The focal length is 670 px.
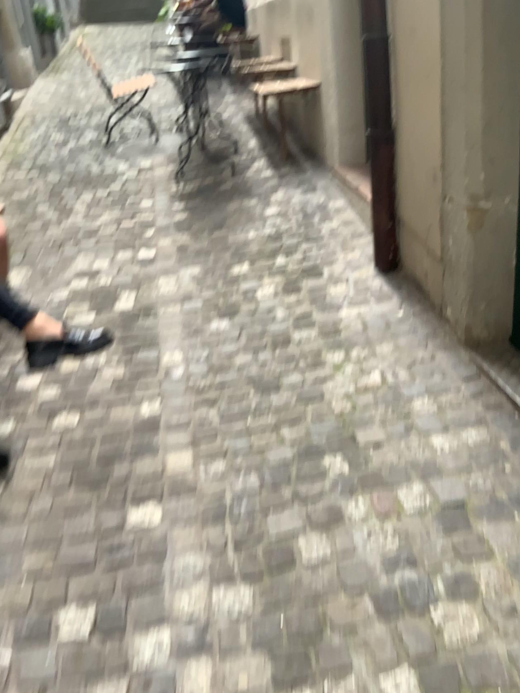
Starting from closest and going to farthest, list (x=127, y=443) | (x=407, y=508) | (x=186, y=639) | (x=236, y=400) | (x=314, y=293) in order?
(x=186, y=639), (x=407, y=508), (x=127, y=443), (x=236, y=400), (x=314, y=293)

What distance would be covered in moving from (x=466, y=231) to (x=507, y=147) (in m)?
0.30

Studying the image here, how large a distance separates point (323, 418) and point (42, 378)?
112 cm

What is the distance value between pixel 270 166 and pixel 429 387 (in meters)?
2.82

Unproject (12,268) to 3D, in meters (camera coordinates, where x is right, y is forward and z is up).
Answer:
(-1.33, 3.60, 0.41)

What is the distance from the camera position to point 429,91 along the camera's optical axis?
7.86ft

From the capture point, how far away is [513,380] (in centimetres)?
225

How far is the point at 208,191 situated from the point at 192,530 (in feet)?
9.80

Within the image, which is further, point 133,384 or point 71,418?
point 133,384

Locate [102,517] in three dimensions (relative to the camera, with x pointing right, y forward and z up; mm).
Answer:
(-454, 1925, -494)

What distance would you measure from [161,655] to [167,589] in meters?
0.18

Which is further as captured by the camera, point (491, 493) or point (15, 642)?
point (491, 493)

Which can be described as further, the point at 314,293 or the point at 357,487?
the point at 314,293

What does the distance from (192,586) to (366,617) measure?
45cm

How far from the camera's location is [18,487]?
81.3 inches

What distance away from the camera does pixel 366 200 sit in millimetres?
3618

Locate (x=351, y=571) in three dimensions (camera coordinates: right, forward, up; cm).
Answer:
(23, 167, -56)

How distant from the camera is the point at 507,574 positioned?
5.23ft

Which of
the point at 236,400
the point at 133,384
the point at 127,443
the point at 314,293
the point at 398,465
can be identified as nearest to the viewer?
the point at 398,465

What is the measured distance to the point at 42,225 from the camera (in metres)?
4.14

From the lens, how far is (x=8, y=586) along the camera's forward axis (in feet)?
5.67

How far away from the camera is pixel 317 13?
420cm

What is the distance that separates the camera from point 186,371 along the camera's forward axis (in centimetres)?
257
